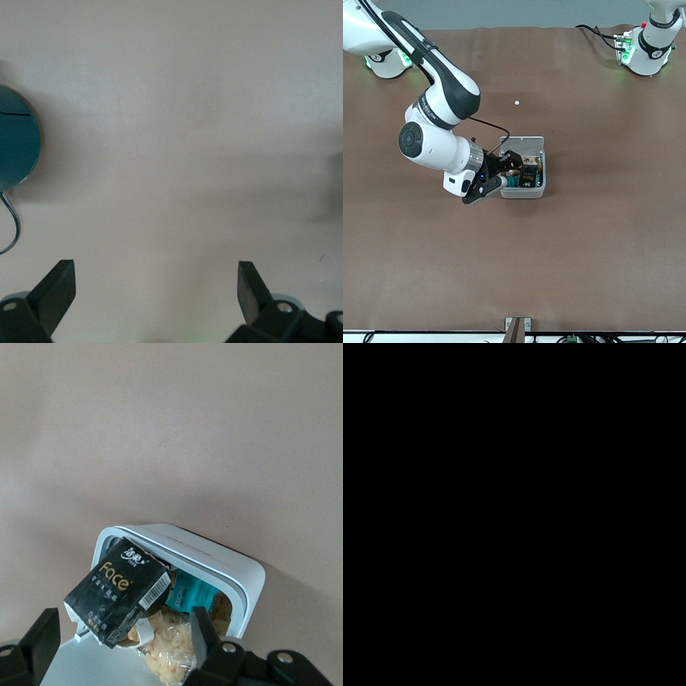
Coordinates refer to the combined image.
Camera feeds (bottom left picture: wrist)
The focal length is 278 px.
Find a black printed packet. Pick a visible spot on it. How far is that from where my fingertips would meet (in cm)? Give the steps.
Where the fingertips would meet: at (124, 616), depth ≈ 16.4 cm
Black printed packet: at (118, 592), depth ≈ 20.3 cm
Ahead = object depth - fingertip depth = 20.3 - 16.4 = 3.9 cm
Right of the fingertips ≈ -0.7 cm
Down from the fingertips ≈ -0.3 cm
Distance = √(ahead² + right² + down²) = √(3.9² + (-0.7)² + (-0.3)²) = 4.0 cm
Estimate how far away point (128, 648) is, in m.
0.257
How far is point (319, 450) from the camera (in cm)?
27.2
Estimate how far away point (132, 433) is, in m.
0.391
